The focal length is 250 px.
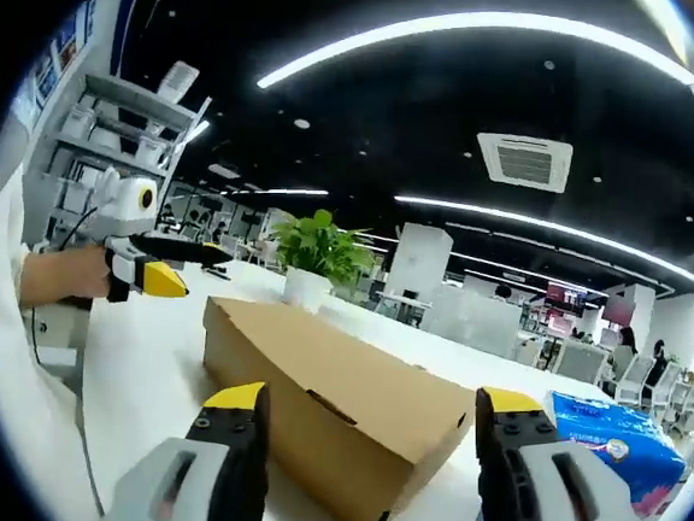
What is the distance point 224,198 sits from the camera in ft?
17.273

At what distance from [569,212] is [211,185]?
681.7 cm

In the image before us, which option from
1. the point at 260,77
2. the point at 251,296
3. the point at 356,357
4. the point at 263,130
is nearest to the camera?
the point at 356,357

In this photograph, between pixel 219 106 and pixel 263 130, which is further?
pixel 263 130

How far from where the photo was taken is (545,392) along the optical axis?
47.2 cm

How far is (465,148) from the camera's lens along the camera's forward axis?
99.23 inches

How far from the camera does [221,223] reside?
200.21 inches

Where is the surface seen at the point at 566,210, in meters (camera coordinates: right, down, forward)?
(2.982, -0.755, 2.461)

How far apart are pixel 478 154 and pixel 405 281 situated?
10.847ft

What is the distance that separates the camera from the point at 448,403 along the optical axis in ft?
0.506

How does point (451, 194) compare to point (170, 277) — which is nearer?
point (170, 277)

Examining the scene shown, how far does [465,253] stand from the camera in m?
4.867

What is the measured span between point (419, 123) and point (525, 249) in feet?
11.956

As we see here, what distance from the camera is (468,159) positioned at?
269.3cm

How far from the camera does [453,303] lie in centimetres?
116.8

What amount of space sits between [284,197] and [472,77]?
14.777 ft

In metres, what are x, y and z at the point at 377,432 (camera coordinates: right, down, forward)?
(0.014, 0.088, 0.108)

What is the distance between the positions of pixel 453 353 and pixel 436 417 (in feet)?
2.466

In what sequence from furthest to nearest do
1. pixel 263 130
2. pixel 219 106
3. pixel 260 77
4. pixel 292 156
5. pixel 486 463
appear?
pixel 292 156, pixel 263 130, pixel 219 106, pixel 260 77, pixel 486 463

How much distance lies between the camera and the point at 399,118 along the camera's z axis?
249.5 centimetres

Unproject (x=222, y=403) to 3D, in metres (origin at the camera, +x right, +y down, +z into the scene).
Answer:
(-0.052, 0.057, 0.083)

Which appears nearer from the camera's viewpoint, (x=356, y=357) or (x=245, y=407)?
(x=245, y=407)

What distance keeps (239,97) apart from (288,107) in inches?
30.06
